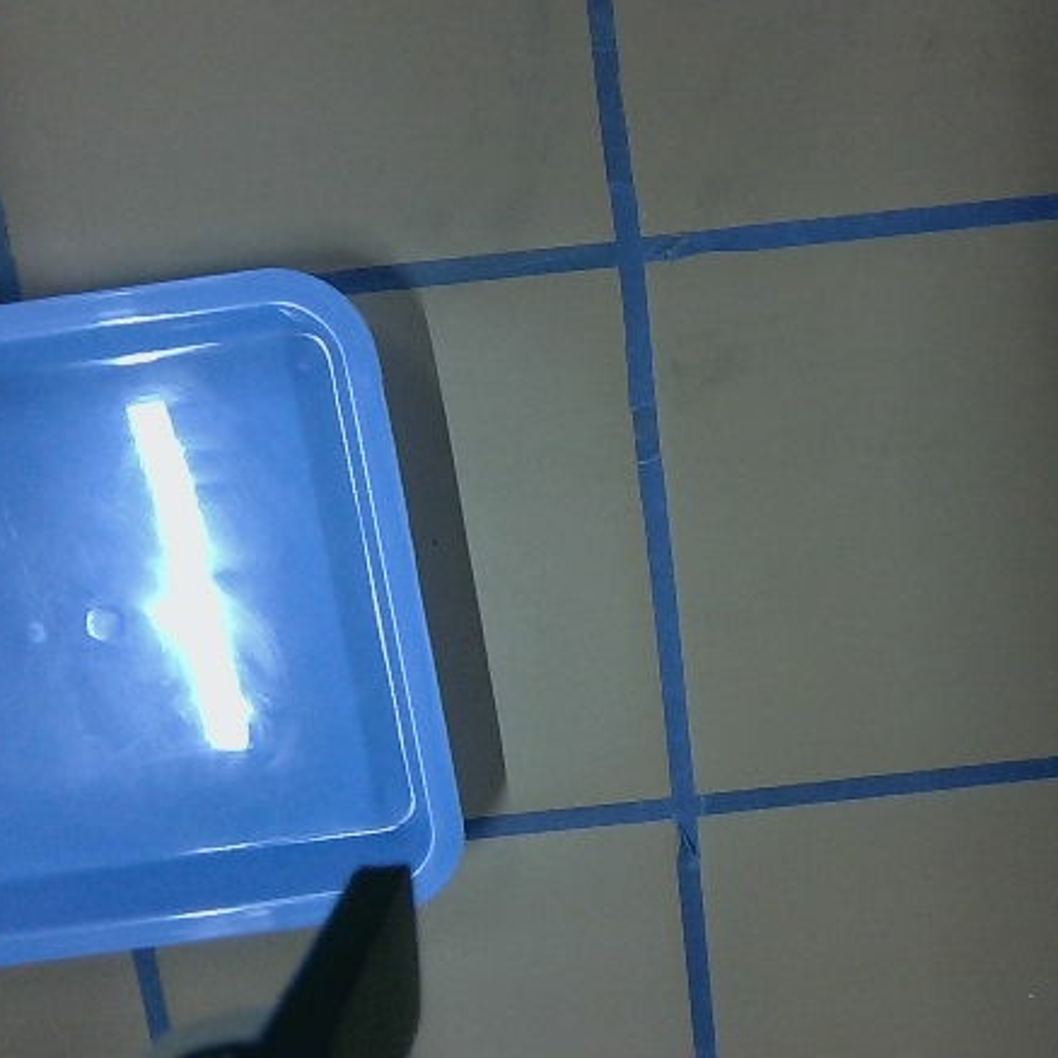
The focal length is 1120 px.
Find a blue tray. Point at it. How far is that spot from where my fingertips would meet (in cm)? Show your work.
Where the fingertips would meet: at (749, 882), depth ≈ 16.0 cm
Blue tray: at (165, 708), depth ≈ 47.5 cm
Ahead = object depth - fingertip depth = 47.5 - 16.0 = 31.5 cm
Right of the fingertips ≈ -22.4 cm
Down from the fingertips ≈ 4.0 cm
Distance = sqrt(ahead^2 + right^2 + down^2) = sqrt(31.5^2 + (-22.4)^2 + 4.0^2) = 38.9 cm
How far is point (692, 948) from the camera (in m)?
0.505
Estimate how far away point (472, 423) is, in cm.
45.6
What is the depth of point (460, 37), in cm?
42.7
